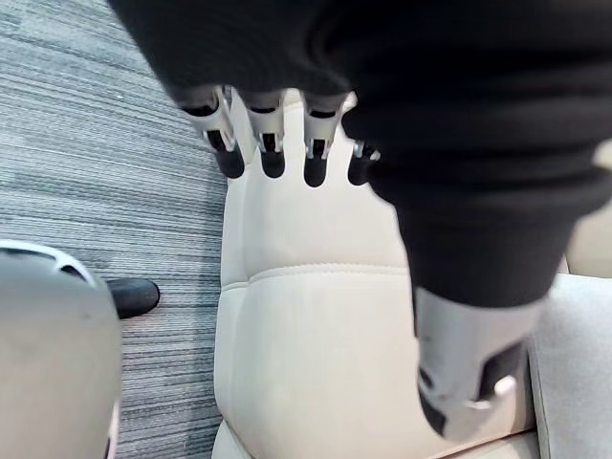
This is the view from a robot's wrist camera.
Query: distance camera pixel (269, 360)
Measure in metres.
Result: About 0.267 metres
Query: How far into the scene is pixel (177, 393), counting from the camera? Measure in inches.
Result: About 21.0 inches
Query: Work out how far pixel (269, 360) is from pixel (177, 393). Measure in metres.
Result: About 0.378 metres
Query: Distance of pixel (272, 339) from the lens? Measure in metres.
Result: About 0.271 metres
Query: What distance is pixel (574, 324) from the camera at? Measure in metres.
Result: About 0.344 metres
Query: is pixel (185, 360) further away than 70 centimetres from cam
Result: No
